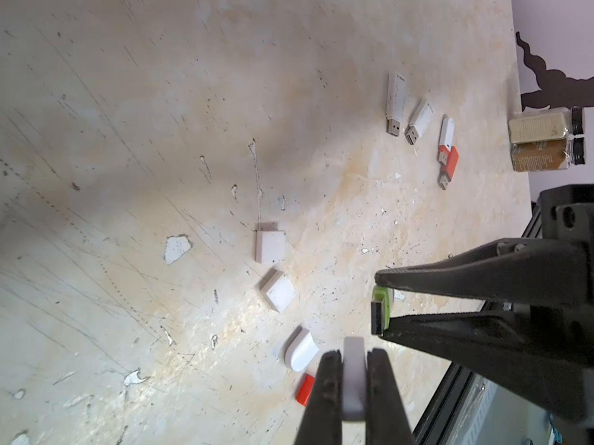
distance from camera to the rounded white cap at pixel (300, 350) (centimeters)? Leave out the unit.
21.4
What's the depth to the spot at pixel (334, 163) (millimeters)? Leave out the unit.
234
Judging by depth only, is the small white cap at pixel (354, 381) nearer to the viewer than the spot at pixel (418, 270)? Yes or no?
yes
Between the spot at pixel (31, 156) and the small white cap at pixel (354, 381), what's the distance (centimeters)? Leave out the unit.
13.8
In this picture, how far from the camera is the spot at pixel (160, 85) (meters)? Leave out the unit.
0.159
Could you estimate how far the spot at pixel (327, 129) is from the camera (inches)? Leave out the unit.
9.0
